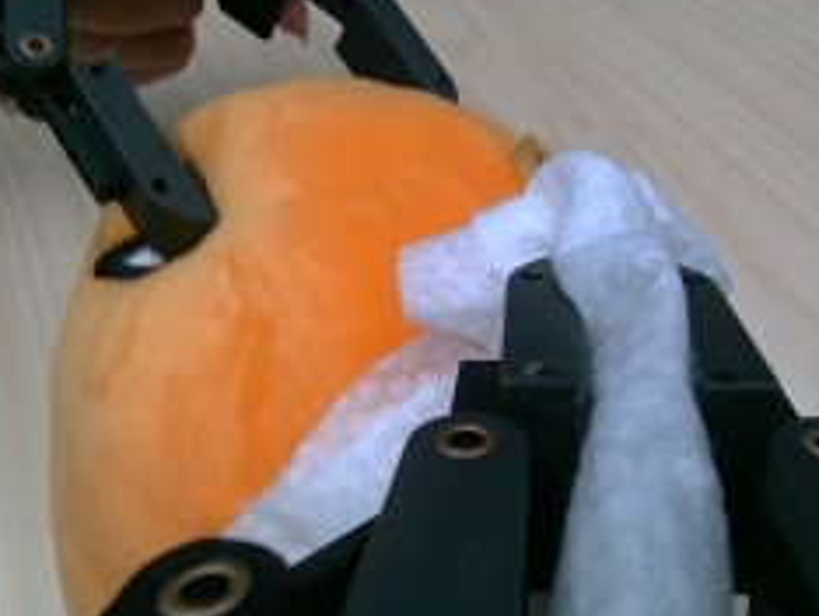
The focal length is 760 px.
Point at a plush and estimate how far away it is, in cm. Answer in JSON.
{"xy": [211, 351], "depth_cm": 11.1}
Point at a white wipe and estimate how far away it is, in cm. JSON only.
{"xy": [638, 603], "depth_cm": 6.0}
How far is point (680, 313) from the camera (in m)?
0.089
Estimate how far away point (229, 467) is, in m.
0.103
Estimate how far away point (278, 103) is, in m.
0.159
